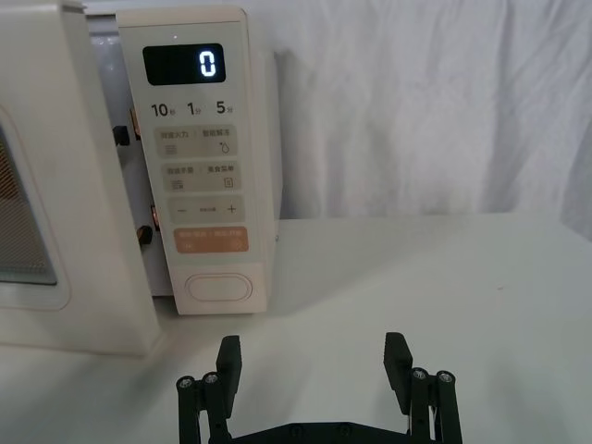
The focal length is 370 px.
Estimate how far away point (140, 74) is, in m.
0.239
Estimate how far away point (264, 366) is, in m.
0.286
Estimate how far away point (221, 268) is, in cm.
30.1
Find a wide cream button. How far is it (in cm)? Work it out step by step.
Position in the image: (219, 289)
Opposite edges: (185, 287), (252, 287)
Span in the image = 252 - 185 = 67 px
Real span: about 5.7 cm
Depth = focal length * real span / span in the image = 370 * 5.7 / 67 = 31.5 cm
